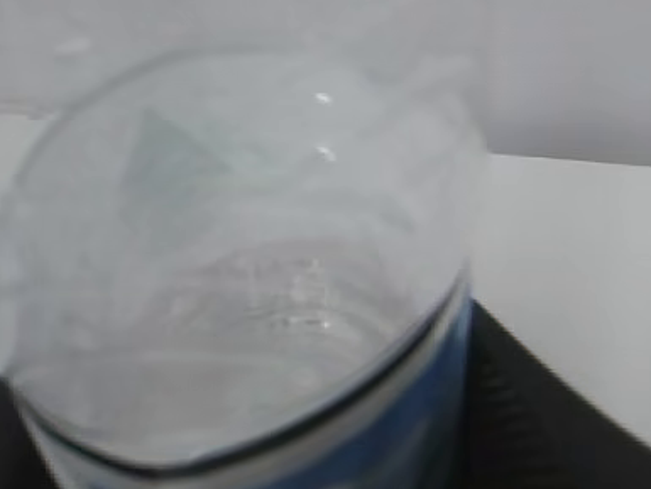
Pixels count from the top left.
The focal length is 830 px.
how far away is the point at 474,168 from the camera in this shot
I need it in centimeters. That's 34.0 cm.
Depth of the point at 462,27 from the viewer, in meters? Maybe 0.322 m.
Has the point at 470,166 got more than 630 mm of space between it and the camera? no
